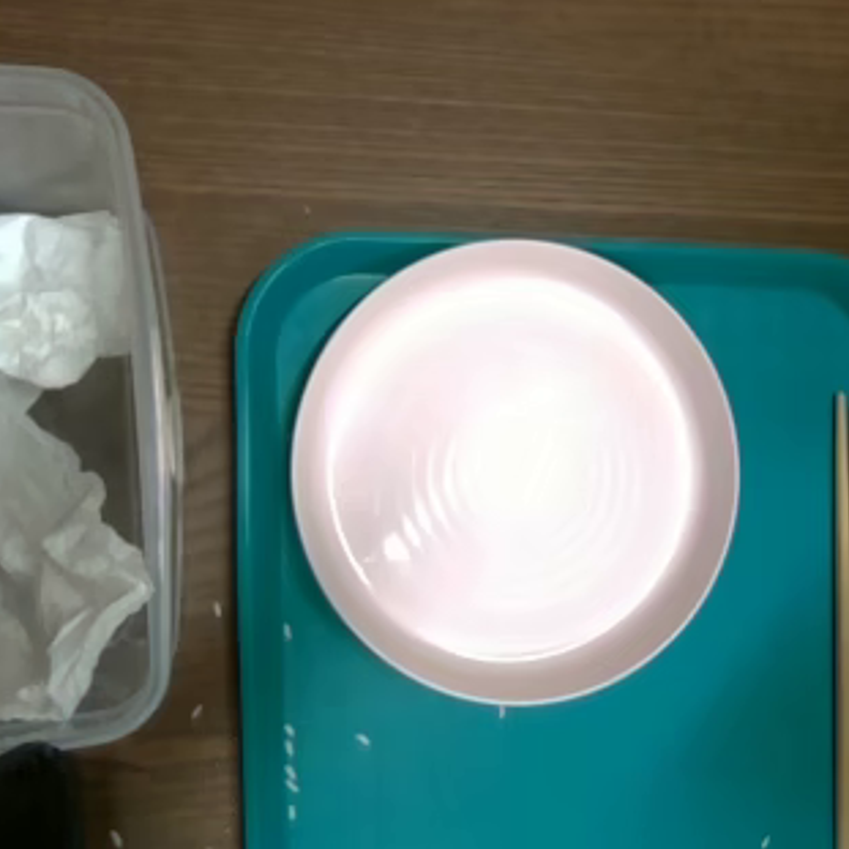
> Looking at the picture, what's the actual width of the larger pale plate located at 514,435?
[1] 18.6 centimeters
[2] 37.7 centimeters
1
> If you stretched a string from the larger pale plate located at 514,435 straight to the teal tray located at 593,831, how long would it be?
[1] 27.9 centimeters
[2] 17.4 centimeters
2
